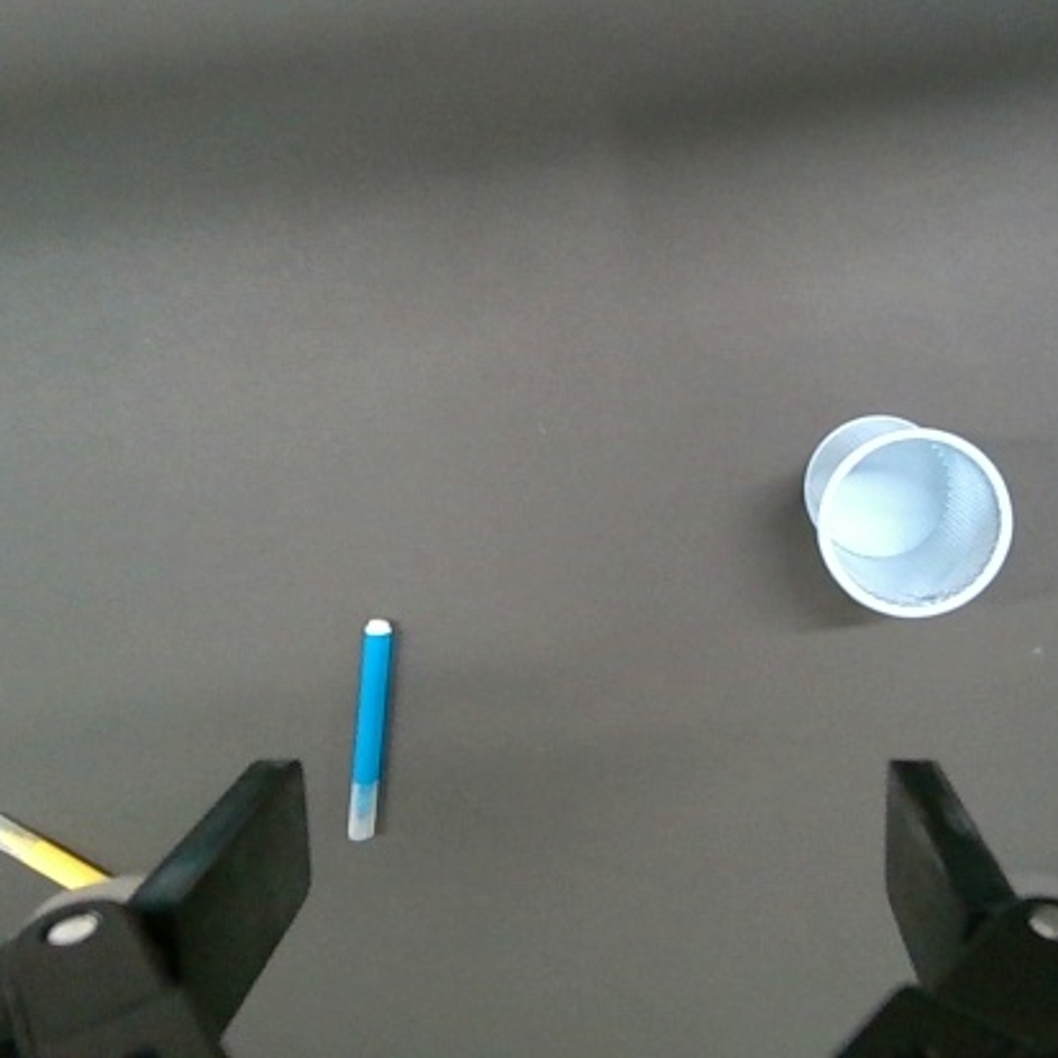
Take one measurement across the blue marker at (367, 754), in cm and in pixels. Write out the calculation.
Actual size ≈ 13.5 cm
Opposite edges: (361, 839), (379, 620)
Size in the image = √((379 − 361)² + (839 − 620)²) = 220 px
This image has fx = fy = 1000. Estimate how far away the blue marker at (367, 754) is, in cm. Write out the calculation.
Distance = focal length × actual size / size in the image = 1000 × 13.5 / 220 = 61.4 cm
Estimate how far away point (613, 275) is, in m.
0.560
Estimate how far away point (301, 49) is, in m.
0.561
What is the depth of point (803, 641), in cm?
56.9
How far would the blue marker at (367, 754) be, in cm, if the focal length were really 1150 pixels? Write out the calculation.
Distance = focal length × actual size / size in the image = 1150 × 13.5 / 220 = 70.6 cm
